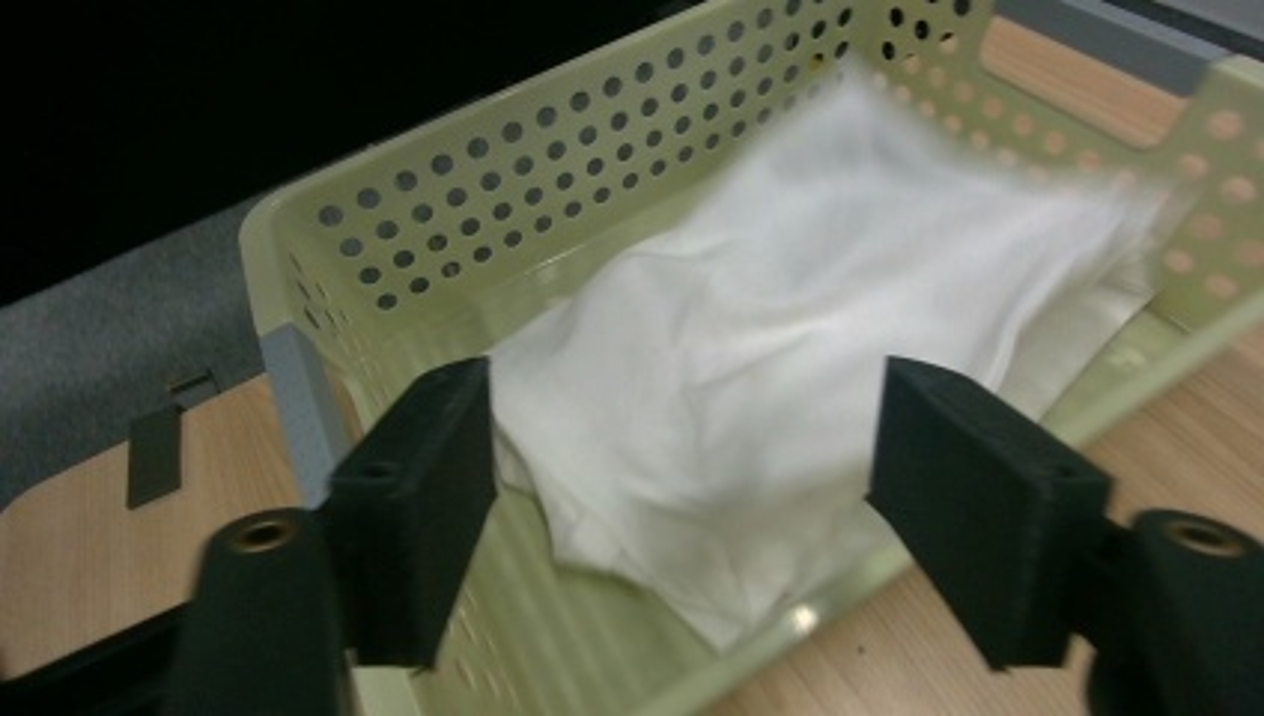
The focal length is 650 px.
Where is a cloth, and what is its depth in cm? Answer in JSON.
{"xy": [866, 246], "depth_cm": 24.4}
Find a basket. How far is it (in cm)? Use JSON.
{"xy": [409, 252], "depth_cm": 26.2}
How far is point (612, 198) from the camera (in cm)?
29.4
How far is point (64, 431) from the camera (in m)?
1.113
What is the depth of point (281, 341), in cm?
18.3
